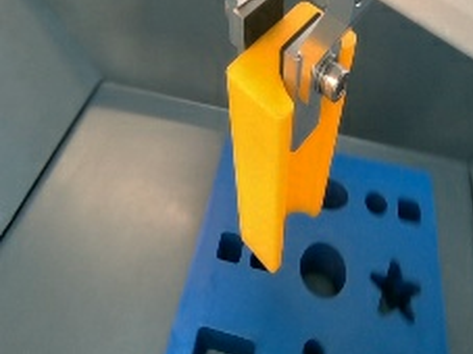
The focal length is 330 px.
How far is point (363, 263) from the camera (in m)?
0.304
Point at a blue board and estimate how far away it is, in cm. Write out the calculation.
Location: (344, 342)
Edges: (184, 294), (440, 294)
Size in pixels = 440 − 184 = 256 px
Physical size ≈ 22.9 cm
Distance from the camera = focal length × physical size ÷ size in pixels = 330 × 22.9 ÷ 256 = 29.5 cm
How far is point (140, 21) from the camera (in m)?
0.434
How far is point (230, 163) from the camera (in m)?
0.360
